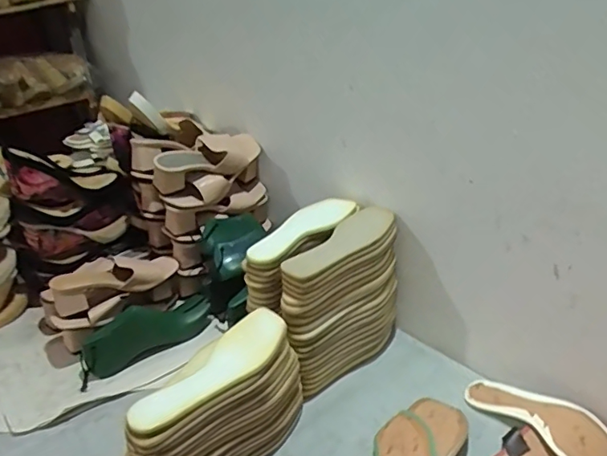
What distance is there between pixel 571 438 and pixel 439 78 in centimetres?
51.3

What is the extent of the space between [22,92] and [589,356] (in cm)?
142.8

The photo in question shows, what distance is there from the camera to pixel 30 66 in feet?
4.137

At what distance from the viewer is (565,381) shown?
711 mm

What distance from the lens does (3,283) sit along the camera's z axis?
0.991 metres

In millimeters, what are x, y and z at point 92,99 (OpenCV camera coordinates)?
(-646, -395, 1550)

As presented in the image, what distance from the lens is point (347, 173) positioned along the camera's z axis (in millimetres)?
904

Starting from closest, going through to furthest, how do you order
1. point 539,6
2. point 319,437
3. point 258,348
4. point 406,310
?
1. point 539,6
2. point 258,348
3. point 319,437
4. point 406,310

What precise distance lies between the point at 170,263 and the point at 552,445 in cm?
73.7

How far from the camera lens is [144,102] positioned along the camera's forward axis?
1087 millimetres

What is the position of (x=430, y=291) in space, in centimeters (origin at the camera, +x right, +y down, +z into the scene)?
(22.2, 11.0, 88.2)

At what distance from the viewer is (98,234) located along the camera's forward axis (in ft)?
3.633

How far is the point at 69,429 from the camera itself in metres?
0.797

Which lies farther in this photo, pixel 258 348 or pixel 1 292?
pixel 1 292

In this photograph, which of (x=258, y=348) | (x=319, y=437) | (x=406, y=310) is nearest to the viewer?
(x=258, y=348)

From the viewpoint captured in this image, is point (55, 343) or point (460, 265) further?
point (55, 343)

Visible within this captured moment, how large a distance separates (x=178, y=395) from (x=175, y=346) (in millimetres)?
345

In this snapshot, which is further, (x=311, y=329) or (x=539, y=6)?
(x=311, y=329)

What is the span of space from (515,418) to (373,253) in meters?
0.314

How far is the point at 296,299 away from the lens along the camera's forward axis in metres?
0.738

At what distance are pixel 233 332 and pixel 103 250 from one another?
1.757 ft

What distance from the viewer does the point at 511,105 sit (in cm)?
64.4

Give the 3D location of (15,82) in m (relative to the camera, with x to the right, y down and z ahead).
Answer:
(-0.728, -0.368, 1.278)
